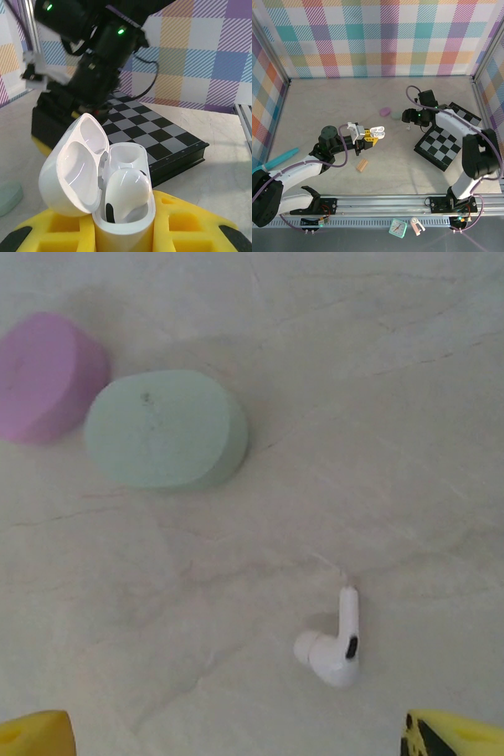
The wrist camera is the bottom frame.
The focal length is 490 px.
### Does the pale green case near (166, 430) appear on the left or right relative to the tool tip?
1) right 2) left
2

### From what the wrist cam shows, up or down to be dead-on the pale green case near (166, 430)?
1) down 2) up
2

